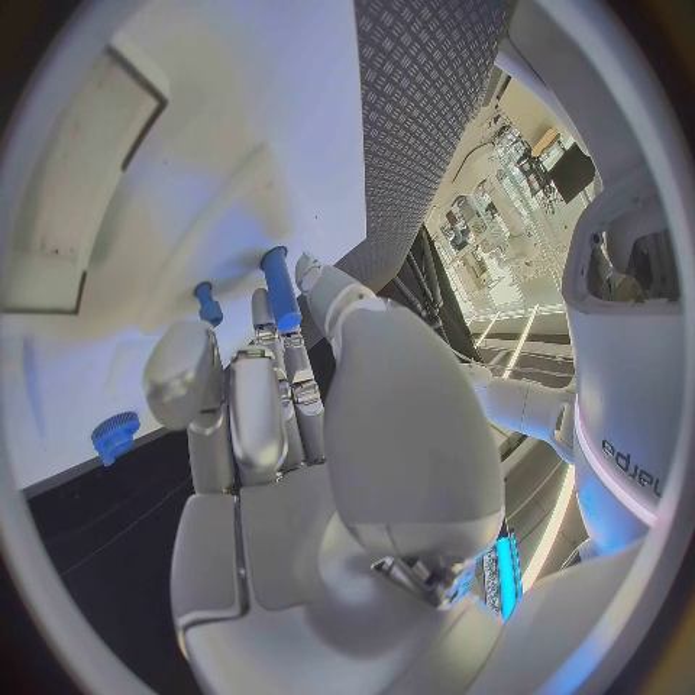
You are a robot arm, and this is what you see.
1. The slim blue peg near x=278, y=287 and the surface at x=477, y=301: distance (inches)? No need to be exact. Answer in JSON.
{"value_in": 179}
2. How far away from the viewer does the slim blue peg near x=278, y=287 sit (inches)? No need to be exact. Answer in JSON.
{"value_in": 4}
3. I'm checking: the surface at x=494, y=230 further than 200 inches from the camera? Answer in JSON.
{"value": false}
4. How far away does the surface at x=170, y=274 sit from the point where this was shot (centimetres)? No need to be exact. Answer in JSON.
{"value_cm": 7}
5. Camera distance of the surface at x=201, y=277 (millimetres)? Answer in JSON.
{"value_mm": 94}
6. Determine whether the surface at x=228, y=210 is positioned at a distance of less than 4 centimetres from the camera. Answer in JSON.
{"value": false}
